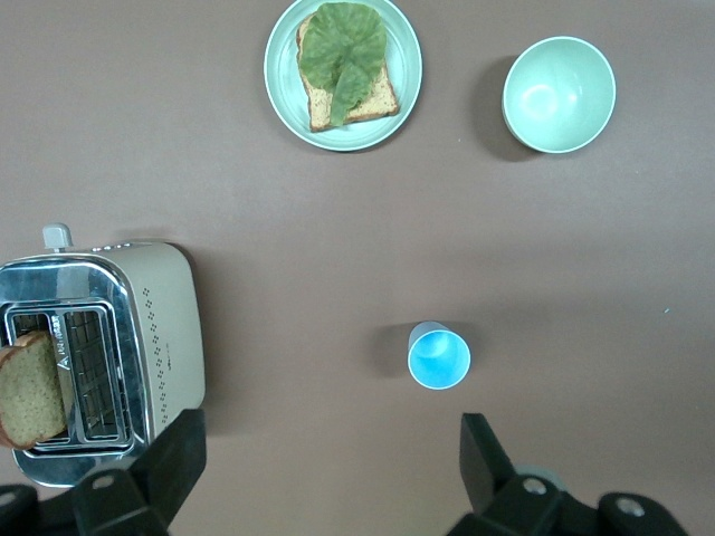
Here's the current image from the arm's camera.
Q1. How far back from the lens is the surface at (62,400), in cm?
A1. about 45.3 cm

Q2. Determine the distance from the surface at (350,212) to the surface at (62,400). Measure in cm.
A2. about 39.6 cm

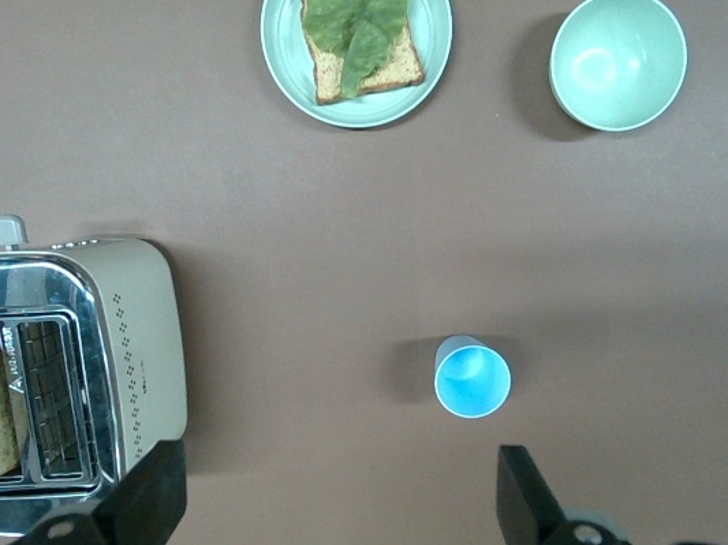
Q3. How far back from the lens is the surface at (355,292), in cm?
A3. about 61.2 cm

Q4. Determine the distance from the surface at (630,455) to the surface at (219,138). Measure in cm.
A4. about 61.1 cm

